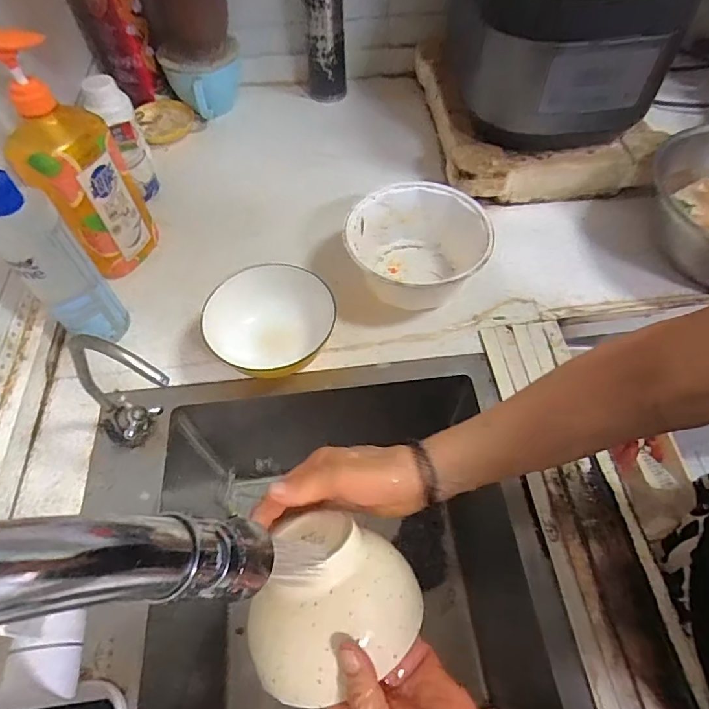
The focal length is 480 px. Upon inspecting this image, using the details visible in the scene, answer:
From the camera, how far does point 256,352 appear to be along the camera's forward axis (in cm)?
53.7

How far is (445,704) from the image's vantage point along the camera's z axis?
0.28m

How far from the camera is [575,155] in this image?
0.64 metres

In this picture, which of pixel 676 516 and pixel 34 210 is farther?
pixel 676 516

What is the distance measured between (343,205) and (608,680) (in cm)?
58.6

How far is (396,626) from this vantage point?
0.996ft

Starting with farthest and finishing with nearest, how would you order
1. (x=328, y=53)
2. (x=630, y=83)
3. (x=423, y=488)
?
(x=328, y=53), (x=630, y=83), (x=423, y=488)

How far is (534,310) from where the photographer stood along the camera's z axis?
1.884 feet

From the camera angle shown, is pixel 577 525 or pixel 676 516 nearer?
pixel 577 525

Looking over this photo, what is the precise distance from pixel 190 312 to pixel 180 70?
1.337 ft

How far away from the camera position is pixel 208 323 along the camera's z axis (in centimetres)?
52.2

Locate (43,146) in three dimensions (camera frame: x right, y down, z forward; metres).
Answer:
(-0.326, -0.218, 0.510)

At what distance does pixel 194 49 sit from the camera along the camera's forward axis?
29.17 inches

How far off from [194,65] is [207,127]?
8.8cm

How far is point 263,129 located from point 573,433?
2.157 ft

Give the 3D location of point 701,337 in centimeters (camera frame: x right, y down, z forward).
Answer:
(22.7, -1.1, 30.6)

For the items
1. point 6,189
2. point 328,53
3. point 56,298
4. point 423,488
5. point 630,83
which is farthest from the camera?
point 328,53

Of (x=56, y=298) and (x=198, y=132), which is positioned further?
(x=198, y=132)

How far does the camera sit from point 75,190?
0.51 metres

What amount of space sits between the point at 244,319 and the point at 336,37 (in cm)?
52.7

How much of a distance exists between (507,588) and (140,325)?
61.2cm

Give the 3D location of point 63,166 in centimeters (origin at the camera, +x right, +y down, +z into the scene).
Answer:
(-29.5, -19.1, 49.3)

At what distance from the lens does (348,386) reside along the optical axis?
527 mm
